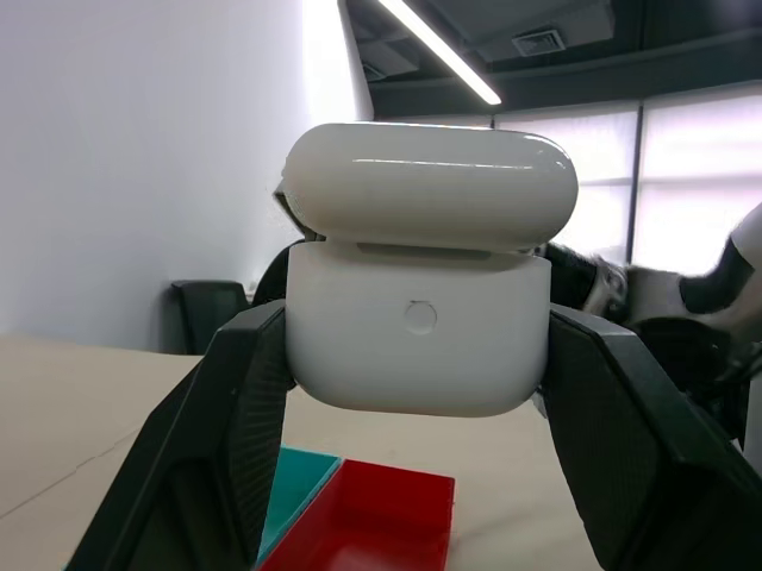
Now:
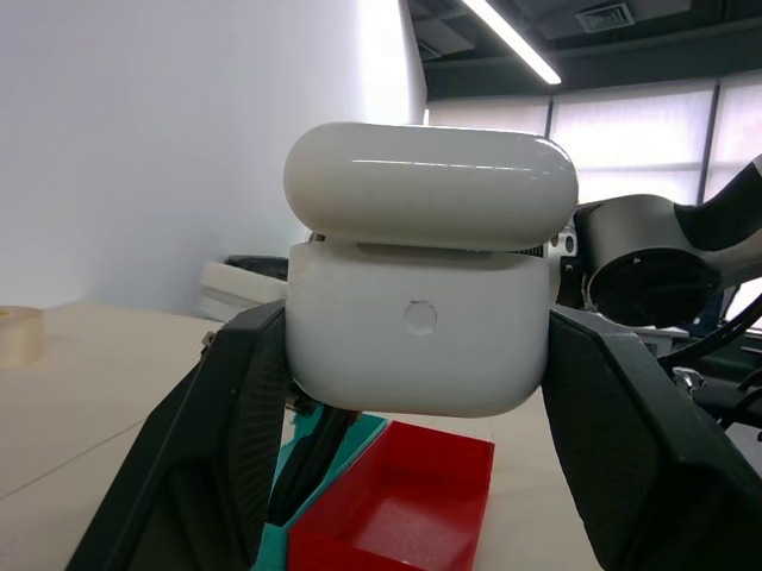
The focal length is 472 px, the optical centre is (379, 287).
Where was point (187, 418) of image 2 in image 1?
on the gripper
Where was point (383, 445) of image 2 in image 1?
[337, 487]
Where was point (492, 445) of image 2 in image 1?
[452, 480]
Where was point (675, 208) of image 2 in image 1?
moved
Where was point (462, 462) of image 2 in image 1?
[422, 501]
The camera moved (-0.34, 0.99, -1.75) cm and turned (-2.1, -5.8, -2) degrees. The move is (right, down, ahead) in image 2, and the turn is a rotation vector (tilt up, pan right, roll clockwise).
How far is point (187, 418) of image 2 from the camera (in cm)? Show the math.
Match in image 1: it moves with the camera, so can't triangulate
Depth ≈ 6.3 cm
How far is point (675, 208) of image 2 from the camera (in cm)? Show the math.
Match in image 1: it moved, so can't triangulate
Depth ≈ 26.4 cm
